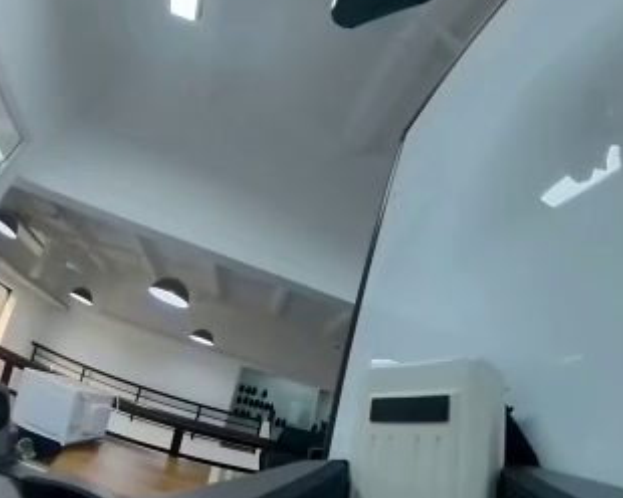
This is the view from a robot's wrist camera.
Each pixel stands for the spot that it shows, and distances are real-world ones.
Operator: For the log: distance between point x=230, y=237 and point x=348, y=294?
Robot: 1.16 m
Operator: how far away is point x=298, y=229 from point x=163, y=209
Robot: 1.15 m
Operator: Tell me how far into the scene point x=322, y=219 sits, measured from the camera.
Robot: 3.05 m
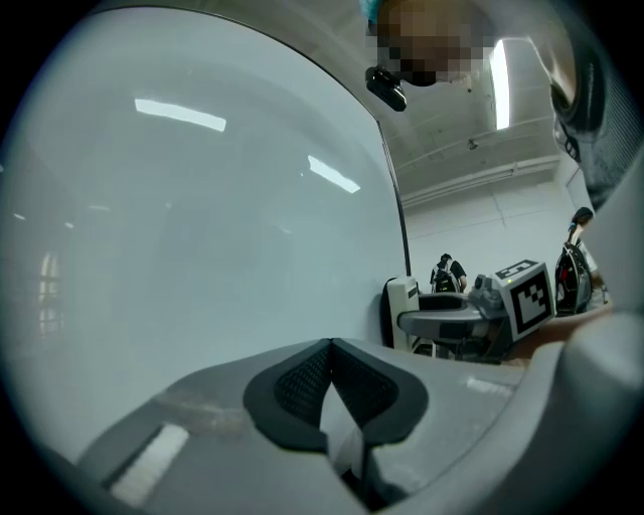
Operator: For the log: distance between point x=431, y=314 and point x=254, y=178?
Robot: 0.25 m
Operator: how far away is point x=346, y=273 from point x=453, y=330
Robot: 0.15 m
Operator: Tell me how far into the scene point x=346, y=273 sits, measured from the camera.
Robot: 0.19 m
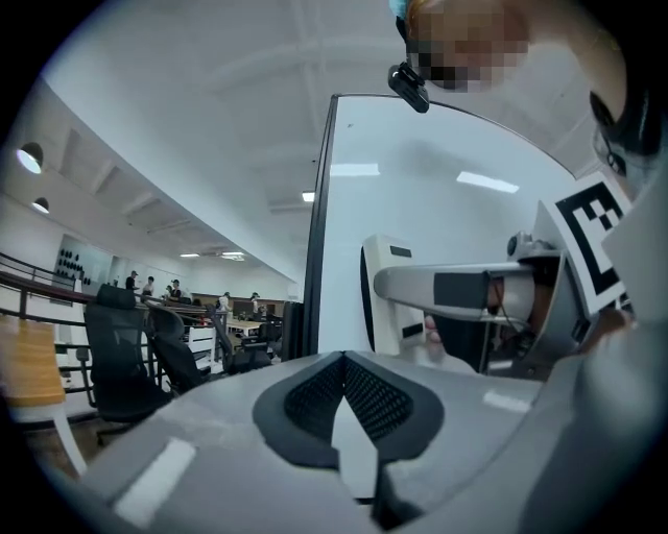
Operator: For the log: distance between point x=377, y=309 and point x=395, y=189?
Robot: 0.21 m
Operator: how far away is point x=319, y=335 from point x=343, y=338
Robot: 0.03 m
Operator: Tell me how far into the scene point x=343, y=338 sits, measured from the camera.
Robot: 0.21 m
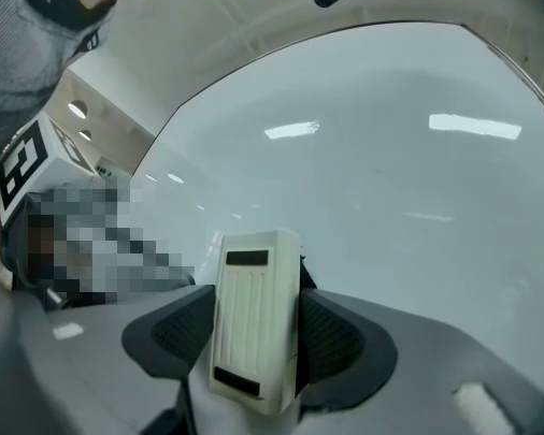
Operator: For the log: distance between point x=159, y=93 and point x=145, y=103?
Robot: 0.31 m
Operator: how far away is point x=247, y=327 from point x=213, y=339
Robot: 0.03 m
Operator: Tell me how far into the scene point x=246, y=320 sits, measured from the camera.
Robot: 0.08 m
